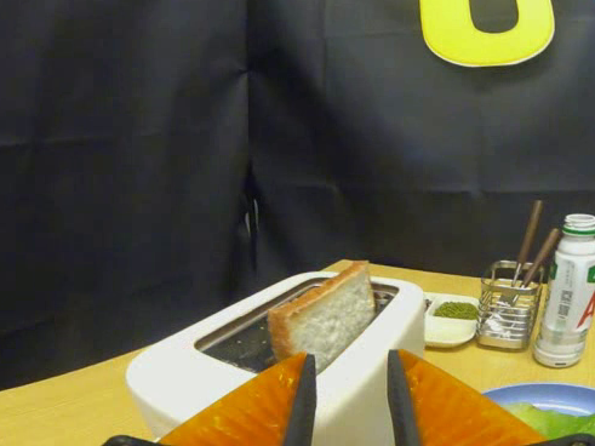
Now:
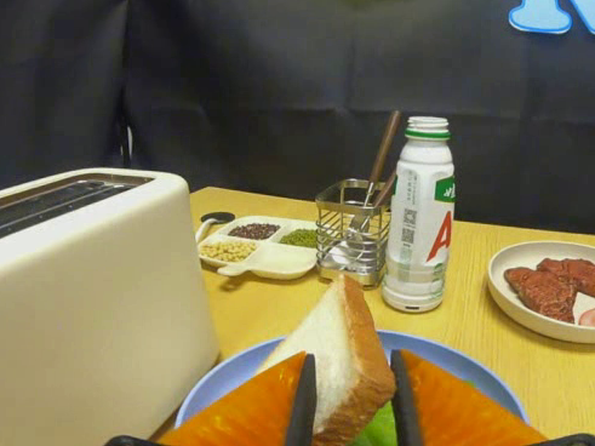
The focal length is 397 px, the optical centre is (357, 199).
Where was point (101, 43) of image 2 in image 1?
[228, 118]
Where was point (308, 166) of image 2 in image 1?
[446, 243]
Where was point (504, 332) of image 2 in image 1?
out of view
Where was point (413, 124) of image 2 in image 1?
[570, 223]
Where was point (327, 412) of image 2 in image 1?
hidden
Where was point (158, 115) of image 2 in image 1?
[289, 191]
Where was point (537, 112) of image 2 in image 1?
out of view
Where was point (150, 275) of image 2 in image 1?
hidden
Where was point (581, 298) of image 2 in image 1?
out of view
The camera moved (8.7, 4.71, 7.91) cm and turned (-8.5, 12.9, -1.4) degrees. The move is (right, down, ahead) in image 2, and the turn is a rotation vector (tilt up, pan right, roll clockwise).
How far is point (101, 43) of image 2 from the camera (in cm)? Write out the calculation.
Match in image 1: (228, 118)
Lens distortion: too large to triangulate
Depth ≈ 70.2 cm
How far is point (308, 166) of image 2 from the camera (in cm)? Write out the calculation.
Match in image 1: (446, 243)
Lens distortion: too large to triangulate
Depth ≈ 73.9 cm
